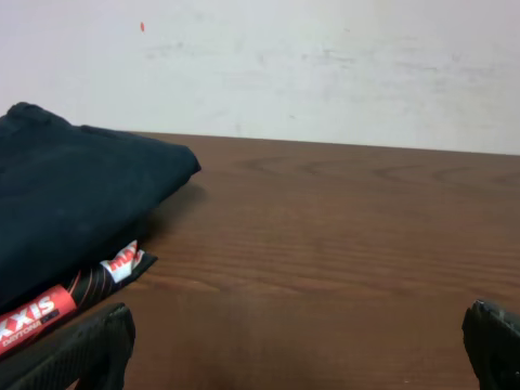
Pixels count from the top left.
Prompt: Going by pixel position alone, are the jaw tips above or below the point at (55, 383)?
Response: above

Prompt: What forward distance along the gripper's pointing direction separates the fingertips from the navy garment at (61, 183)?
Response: 0.185 m

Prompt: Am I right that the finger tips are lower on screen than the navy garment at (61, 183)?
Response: yes

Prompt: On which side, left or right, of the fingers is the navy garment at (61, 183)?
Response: left

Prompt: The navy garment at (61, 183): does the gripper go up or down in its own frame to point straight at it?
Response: down

